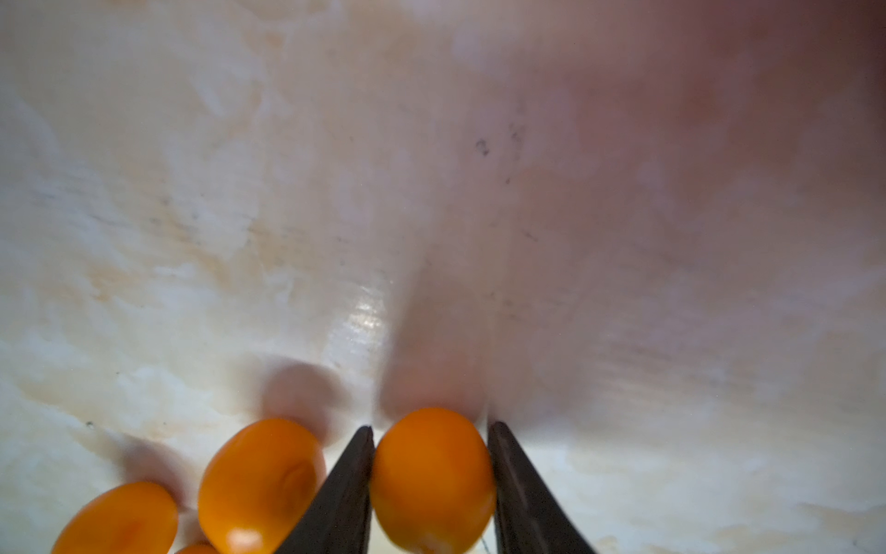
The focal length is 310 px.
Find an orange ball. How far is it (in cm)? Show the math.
Location: (432, 483)
Opposite edges: (370, 481), (494, 481)
Apparent span = 494 - 370 = 124 px
Real span ≈ 3.2 cm
Distance = focal length × real span / apparent span = 310 × 3.2 / 124 = 8.0 cm
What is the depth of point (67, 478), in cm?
12.8
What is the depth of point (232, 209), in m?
0.081
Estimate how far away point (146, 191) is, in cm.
8.2
